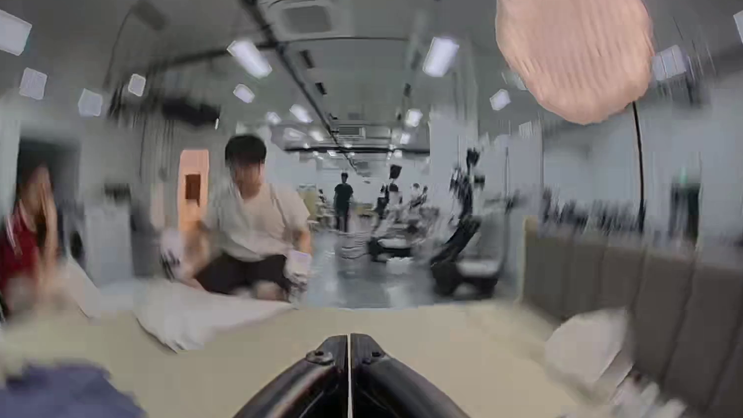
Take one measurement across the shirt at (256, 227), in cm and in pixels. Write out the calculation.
Physical size ≈ 35.7 cm
Edges: (255, 195), (257, 260)
Apparent size = √((257 - 255)² + (260 - 195)²) = 65 px
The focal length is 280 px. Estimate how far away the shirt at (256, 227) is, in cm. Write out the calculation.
Depth = focal length × physical size / apparent size = 280 × 35.7 / 65 = 153.8 cm
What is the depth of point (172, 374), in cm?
60.9
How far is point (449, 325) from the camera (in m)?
0.893
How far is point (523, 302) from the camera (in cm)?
96.9
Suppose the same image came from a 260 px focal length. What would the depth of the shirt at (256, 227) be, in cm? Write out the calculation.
Depth = focal length × physical size / apparent size = 260 × 35.7 / 65 = 142.8 cm
